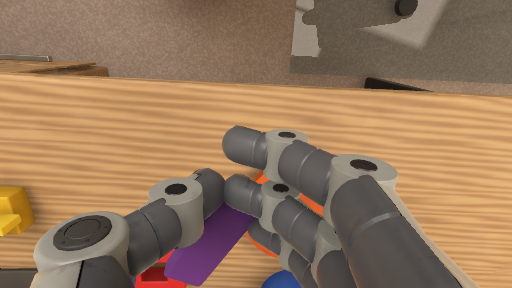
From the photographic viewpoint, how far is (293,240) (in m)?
0.114

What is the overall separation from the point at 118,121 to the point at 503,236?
2.095 feet

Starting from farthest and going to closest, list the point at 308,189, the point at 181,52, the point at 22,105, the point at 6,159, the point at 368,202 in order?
the point at 181,52
the point at 6,159
the point at 22,105
the point at 308,189
the point at 368,202

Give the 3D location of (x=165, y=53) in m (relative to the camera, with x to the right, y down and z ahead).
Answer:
(-0.353, -0.353, 0.981)

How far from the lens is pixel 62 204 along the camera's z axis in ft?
1.189

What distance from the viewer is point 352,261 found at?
6.5 centimetres

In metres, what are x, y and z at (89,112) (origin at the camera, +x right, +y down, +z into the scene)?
(-0.209, -0.040, 0.317)

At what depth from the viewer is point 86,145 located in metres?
0.332

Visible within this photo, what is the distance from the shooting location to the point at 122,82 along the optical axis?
308 millimetres

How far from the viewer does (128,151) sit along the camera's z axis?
33.8 centimetres

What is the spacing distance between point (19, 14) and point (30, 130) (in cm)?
93.0

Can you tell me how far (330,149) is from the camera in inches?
13.92

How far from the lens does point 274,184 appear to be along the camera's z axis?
139 millimetres

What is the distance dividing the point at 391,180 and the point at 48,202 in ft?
1.461

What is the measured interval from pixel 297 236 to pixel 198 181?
58mm

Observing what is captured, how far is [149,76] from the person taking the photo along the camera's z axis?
1.009 metres

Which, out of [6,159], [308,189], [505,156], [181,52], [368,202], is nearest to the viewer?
[368,202]

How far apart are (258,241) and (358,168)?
0.306ft

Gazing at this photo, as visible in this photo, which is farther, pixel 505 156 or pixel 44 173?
pixel 505 156

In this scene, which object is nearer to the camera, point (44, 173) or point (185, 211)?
point (185, 211)

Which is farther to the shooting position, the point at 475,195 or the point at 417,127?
the point at 475,195

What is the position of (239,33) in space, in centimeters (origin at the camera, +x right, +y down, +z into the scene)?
(-6.4, -42.6, 97.0)

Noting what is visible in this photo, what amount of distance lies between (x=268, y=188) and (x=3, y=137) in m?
0.381
